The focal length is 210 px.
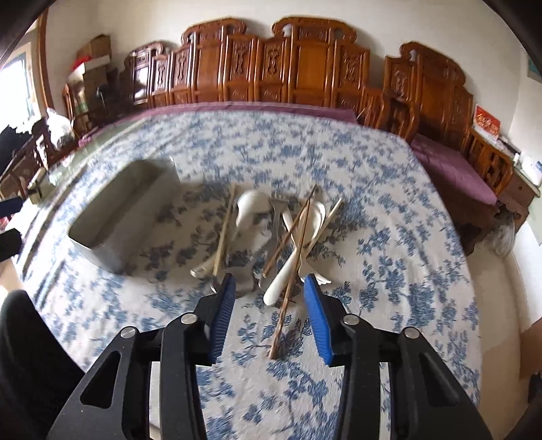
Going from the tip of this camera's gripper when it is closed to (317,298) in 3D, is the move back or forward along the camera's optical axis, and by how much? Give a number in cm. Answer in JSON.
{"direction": "back", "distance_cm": 3.3}

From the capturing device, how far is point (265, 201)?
0.960 feet

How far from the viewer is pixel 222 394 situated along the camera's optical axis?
14.4 cm

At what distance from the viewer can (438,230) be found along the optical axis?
283 millimetres

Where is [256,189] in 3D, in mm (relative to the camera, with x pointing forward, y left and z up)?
(343, 22, 65)

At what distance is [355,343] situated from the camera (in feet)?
0.20

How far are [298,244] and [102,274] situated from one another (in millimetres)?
282

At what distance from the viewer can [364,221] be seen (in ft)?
0.97

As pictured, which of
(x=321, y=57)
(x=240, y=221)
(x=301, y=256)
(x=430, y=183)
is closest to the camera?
(x=301, y=256)

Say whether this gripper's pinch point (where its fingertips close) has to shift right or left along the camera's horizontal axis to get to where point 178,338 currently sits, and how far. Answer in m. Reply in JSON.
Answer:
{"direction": "left", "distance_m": 0.034}

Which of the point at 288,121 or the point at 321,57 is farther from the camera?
the point at 321,57

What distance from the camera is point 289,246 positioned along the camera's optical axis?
10.40 inches

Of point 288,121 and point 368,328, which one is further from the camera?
point 288,121

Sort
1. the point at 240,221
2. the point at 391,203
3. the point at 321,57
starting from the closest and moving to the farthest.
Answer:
the point at 240,221, the point at 391,203, the point at 321,57

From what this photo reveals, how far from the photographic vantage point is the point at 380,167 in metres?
0.41

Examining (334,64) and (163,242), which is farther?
(334,64)

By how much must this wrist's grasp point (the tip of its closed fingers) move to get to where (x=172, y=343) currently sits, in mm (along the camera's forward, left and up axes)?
(-69, 36, -5)

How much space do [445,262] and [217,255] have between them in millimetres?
337

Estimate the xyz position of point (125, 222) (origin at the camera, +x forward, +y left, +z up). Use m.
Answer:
(0.223, 0.186, 0.008)

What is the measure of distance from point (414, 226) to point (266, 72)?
1.27 meters

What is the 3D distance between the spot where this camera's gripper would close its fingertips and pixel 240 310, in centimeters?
9.7

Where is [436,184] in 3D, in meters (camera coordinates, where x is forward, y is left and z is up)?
(0.641, -0.681, 0.182)

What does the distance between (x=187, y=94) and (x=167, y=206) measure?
139.6 cm

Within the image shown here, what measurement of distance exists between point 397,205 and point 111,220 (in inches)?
20.07

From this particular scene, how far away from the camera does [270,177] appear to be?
36.7cm

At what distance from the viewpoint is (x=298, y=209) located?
31.0cm
